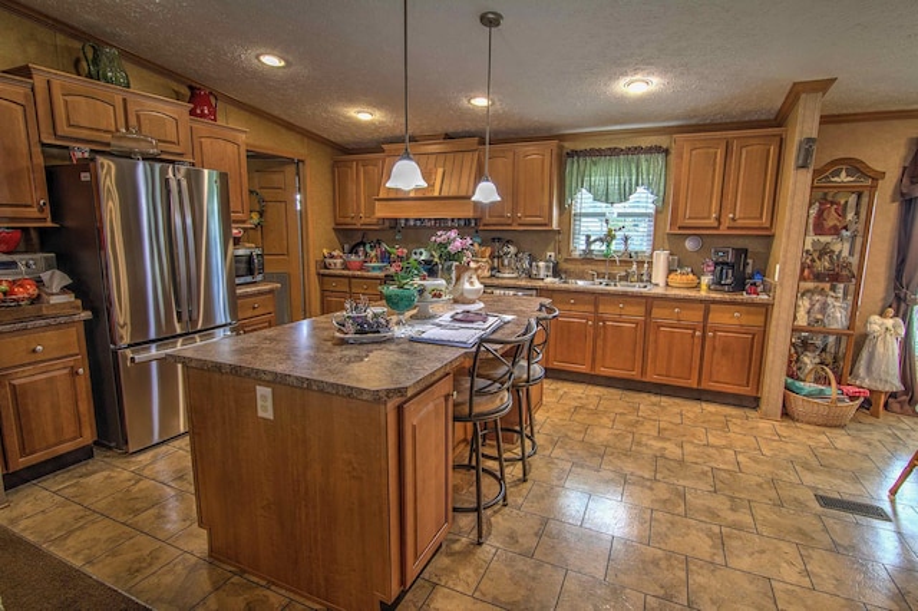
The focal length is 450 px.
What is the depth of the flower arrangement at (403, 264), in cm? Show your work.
Edges: (399, 246), (399, 288)
True size ≈ 21.8 cm
Size in the image = 288 - 246 = 42 px
Depth = focal length * true size / size in the image = 450 * 21.8 / 42 = 233.6 cm
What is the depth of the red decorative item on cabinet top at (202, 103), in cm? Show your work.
Edges: (202, 87), (202, 119)
True size ≈ 25.0 cm
Size in the image = 119 - 87 = 32 px
Depth = focal length * true size / size in the image = 450 * 25.0 / 32 = 351.6 cm
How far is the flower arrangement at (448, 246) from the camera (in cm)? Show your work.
Edges: (428, 246), (474, 246)
True size ≈ 26.6 cm
Size in the image = 474 - 428 = 46 px
Depth = focal length * true size / size in the image = 450 * 26.6 / 46 = 260.2 cm
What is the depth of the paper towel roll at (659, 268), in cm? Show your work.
Edges: (661, 249), (658, 286)
True size ≈ 34.4 cm
Size in the image = sqrt((661 - 658)^2 + (286 - 249)^2) = 37 px
Depth = focal length * true size / size in the image = 450 * 34.4 / 37 = 418.4 cm
